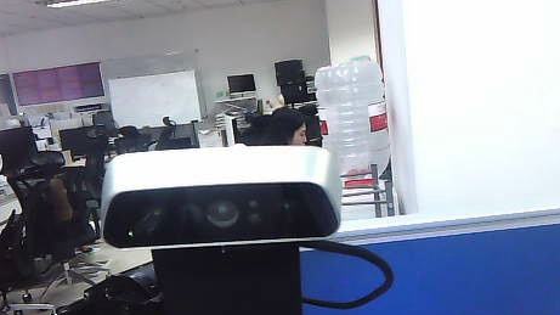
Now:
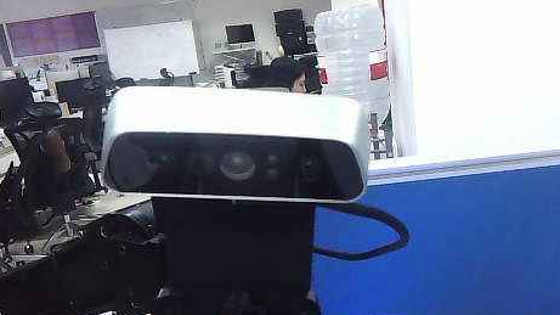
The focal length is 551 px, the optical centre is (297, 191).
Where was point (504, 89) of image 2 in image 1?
[501, 141]
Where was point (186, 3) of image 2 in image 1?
[189, 54]
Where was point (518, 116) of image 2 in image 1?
[515, 167]
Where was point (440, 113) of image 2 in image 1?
[439, 164]
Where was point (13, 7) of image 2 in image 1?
[20, 58]
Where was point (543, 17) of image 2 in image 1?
[537, 72]
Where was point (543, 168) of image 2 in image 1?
[542, 227]
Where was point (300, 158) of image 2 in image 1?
moved
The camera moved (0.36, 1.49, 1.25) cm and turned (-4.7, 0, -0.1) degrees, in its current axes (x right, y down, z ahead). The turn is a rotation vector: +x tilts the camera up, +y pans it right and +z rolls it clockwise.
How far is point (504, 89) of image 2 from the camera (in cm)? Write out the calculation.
Same point in image 1: (501, 141)
Lens distortion: small
Without the rotation = (501, 141) rotated by (4.7, 0, 0.1) degrees = (503, 95)
Disparity in y = 95 − 89 = 6 px, too small to triangulate
Depth ≈ 158.3 cm
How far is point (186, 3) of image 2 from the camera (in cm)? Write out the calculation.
Same point in image 1: (189, 54)
Lens distortion: small
Without the rotation = (189, 54) rotated by (4.7, 0, 0.1) degrees = (187, 5)
Disparity in y = 5 − 3 = 2 px, too small to triangulate
Depth ≈ 629.8 cm
